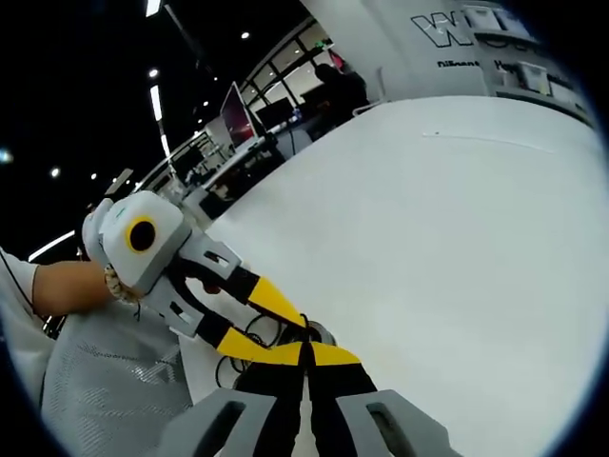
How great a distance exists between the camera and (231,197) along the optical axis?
2.855m

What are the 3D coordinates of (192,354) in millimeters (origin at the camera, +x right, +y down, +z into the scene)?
(-149, 148, 200)

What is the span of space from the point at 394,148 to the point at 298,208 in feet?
0.719

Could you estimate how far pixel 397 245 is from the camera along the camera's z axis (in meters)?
0.177

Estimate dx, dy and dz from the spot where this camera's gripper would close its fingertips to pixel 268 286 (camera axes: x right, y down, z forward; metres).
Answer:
(-0.032, -0.029, 0.016)

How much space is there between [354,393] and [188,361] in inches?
9.54

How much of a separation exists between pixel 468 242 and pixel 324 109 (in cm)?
190.5

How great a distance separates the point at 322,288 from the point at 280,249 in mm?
101

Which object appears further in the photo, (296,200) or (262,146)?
(262,146)

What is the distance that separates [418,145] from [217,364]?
447 mm

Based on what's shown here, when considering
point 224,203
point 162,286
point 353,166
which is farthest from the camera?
point 224,203

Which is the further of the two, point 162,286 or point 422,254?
point 422,254

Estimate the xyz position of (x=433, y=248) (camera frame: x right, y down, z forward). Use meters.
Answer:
(0.111, 0.007, 0.152)

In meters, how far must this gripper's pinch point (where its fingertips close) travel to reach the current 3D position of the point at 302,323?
0.012

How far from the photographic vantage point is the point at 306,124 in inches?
64.85

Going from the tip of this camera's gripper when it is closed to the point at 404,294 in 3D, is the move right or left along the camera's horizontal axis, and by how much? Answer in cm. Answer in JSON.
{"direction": "right", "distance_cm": 7.2}

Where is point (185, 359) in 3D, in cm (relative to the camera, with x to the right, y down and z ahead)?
(-16.4, 15.9, 19.8)

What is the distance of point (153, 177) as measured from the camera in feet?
10.584

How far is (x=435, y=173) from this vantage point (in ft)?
0.717

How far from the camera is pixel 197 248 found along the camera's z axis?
0.149 meters

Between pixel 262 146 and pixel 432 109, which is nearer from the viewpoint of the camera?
pixel 432 109

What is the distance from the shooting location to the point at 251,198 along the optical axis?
51.4cm

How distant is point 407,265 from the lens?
0.156m

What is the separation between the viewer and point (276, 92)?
283.7cm

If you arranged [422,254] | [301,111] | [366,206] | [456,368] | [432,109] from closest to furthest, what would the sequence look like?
[456,368] → [422,254] → [366,206] → [432,109] → [301,111]

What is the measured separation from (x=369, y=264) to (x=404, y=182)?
0.138 metres

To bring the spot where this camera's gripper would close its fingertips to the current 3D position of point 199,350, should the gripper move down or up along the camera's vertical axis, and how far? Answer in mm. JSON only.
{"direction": "down", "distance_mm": 77}
